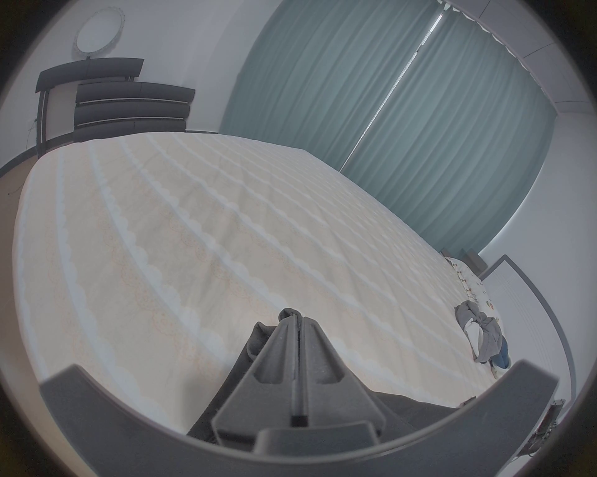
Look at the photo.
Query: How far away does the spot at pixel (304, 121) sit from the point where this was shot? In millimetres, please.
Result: Around 1361 millimetres.
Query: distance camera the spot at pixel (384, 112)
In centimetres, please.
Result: Somewhere near 106.2 centimetres.
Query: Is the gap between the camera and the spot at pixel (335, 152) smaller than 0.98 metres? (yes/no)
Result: no
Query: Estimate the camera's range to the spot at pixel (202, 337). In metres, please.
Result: The depth is 0.110 metres.
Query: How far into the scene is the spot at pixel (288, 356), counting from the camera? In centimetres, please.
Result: Close to 6.1 centimetres.
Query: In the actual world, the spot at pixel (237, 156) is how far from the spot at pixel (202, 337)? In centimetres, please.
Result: About 47.1 centimetres.
